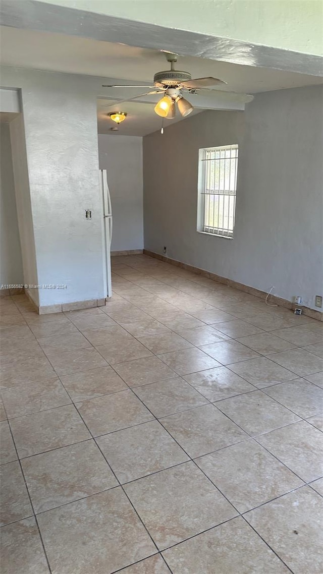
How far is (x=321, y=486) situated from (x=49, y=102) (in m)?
3.97

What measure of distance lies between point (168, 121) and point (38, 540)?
593 centimetres

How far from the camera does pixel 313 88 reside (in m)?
3.90

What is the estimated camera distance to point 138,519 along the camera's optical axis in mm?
1729

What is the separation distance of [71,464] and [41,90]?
347cm

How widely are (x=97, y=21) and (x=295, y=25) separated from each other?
3.11 ft

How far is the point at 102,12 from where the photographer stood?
1353 millimetres

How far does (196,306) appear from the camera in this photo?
473 cm

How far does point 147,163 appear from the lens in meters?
7.59

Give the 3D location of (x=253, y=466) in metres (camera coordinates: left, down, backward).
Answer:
(-0.49, 0.96, -2.05)

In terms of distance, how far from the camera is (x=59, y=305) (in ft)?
14.7

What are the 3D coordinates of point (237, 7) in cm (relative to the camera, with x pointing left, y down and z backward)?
(-32, -116, -160)

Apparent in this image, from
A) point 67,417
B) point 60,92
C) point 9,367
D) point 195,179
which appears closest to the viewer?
point 67,417

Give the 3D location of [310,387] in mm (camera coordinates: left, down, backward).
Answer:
(-1097, 741, -2834)

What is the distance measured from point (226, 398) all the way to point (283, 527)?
104 cm

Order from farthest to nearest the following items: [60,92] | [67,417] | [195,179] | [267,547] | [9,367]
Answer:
[195,179] > [60,92] > [9,367] > [67,417] > [267,547]

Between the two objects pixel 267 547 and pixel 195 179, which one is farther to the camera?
pixel 195 179

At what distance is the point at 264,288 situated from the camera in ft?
16.1

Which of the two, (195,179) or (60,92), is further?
(195,179)

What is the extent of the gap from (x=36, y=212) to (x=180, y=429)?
2.81 meters

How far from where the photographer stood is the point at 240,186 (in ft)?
16.7

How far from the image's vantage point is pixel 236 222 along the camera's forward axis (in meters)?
5.24

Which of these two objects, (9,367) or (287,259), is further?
(287,259)
